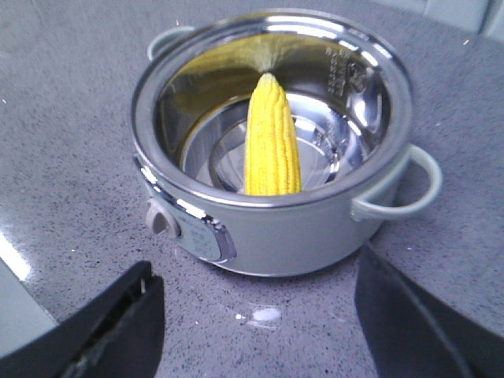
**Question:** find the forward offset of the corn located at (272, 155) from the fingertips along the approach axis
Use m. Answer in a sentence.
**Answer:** The approach-axis offset between the TCP and the corn located at (272, 155) is 0.230 metres.

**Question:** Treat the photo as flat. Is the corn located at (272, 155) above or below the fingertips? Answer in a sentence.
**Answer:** In the photo, the corn located at (272, 155) is above the fingertips.

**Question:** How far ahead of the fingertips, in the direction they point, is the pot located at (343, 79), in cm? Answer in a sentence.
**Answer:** For the fingertips to be even with the pot located at (343, 79), the arm must advance 30.1 centimetres.

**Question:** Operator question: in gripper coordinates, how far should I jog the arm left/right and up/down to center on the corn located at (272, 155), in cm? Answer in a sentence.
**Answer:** To center the corn located at (272, 155) on the tool axis, the gripper moves 1.5 centimetres to the right and 2.9 centimetres down.

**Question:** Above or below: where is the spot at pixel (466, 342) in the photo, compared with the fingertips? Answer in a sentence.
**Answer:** In the photo, the spot at pixel (466, 342) is below the fingertips.

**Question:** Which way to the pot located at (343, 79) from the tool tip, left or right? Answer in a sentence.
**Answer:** For alignment with the pot located at (343, 79), the direction of travel is right.

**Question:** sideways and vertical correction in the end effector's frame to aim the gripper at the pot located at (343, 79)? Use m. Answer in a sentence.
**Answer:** The in-plane displacement from the gripper axis to the pot located at (343, 79) amounts to 0.088 metres to the right and 0.029 metres up.

